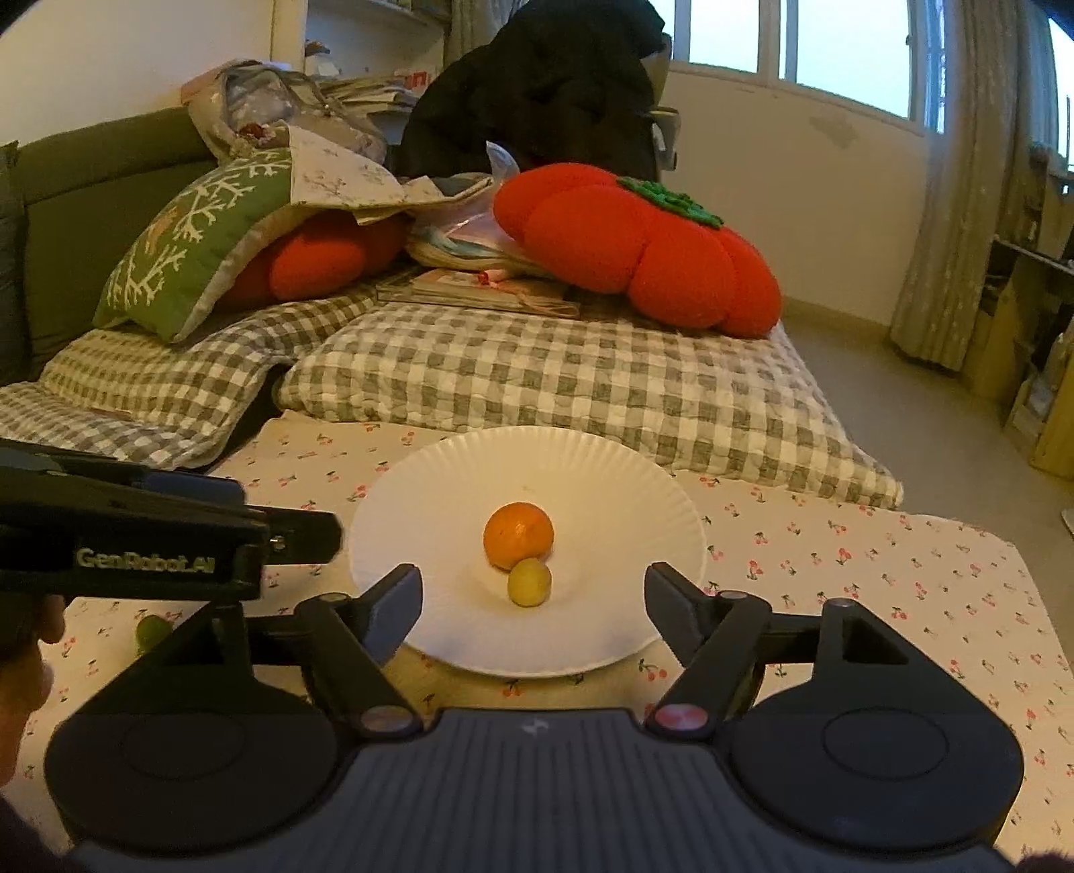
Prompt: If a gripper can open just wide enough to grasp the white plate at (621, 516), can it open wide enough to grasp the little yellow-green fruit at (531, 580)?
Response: yes

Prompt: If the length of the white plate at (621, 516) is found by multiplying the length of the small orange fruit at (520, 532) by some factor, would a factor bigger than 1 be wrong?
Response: no

